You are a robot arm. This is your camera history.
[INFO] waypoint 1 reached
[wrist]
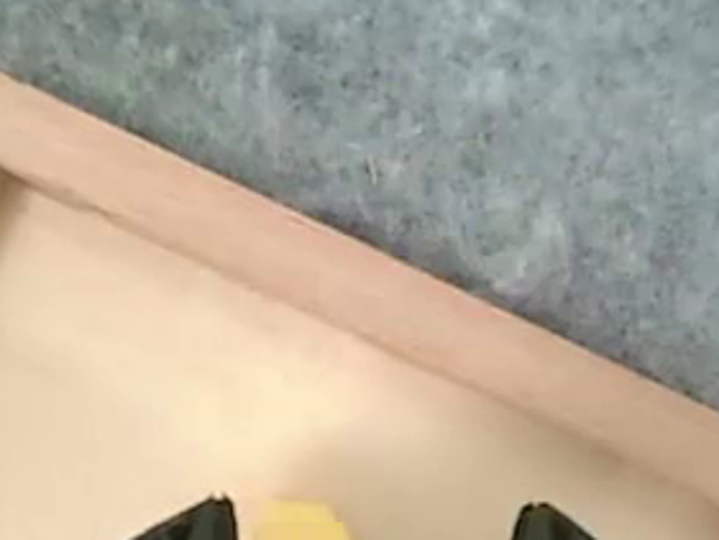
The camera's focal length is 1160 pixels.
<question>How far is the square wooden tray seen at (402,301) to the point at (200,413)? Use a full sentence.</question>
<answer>In the real scene, the square wooden tray seen at (402,301) and the point at (200,413) are separated by 1.1 inches, point to point.</answer>
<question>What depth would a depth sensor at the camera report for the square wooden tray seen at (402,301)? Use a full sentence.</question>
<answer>From the viewpoint of this photo, the square wooden tray seen at (402,301) is 5.6 inches away.</answer>
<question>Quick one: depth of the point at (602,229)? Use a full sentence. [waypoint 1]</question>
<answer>Along the camera's viewing axis, the point at (602,229) is 5.9 inches out.</answer>
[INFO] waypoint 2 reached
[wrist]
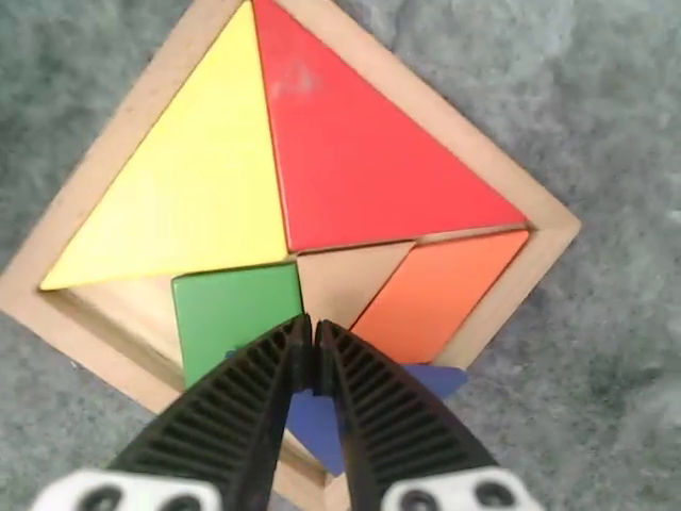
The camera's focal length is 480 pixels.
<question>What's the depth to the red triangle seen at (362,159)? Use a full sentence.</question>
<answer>Along the camera's viewing axis, the red triangle seen at (362,159) is 5.3 inches out.</answer>
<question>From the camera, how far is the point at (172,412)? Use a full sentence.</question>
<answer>Along the camera's viewing axis, the point at (172,412) is 3.5 inches out.</answer>
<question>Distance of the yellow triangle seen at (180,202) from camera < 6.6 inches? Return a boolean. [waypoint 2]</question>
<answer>true</answer>
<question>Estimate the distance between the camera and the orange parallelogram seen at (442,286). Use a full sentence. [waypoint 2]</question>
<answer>The camera sees the orange parallelogram seen at (442,286) at a depth of 5.6 inches.</answer>
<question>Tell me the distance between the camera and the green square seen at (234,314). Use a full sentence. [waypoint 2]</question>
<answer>From where the picture was taken, the green square seen at (234,314) is about 5.5 inches away.</answer>
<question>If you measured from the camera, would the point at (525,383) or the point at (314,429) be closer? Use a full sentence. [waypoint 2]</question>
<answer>Comparing the point at (525,383) with the point at (314,429), the nearer to the camera is the point at (314,429).</answer>
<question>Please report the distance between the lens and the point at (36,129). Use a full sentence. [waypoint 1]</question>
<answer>In camera coordinates, the point at (36,129) has a depth of 5.4 inches.</answer>
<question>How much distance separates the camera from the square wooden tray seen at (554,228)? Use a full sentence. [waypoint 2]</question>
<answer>In camera coordinates, the square wooden tray seen at (554,228) has a depth of 5.5 inches.</answer>
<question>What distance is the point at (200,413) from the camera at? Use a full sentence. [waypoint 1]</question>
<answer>Relative to the camera, the point at (200,413) sits at a depth of 5.6 inches.</answer>
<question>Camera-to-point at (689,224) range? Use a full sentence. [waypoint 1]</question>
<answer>The camera's distance to the point at (689,224) comes out to 5.9 inches.</answer>
